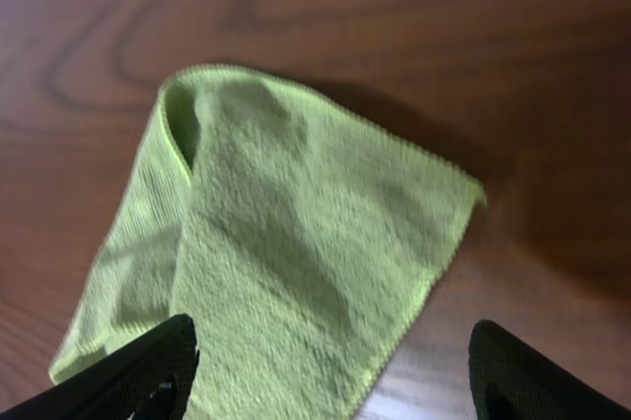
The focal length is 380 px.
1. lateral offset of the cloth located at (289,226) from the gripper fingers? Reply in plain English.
Estimate: 18 mm left.
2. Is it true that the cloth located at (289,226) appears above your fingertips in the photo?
Yes.
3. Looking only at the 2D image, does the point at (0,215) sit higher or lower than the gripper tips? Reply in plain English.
In the 2D image, the point at (0,215) appears higher than the gripper tips.
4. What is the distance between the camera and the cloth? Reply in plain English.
The depth is 158 mm.
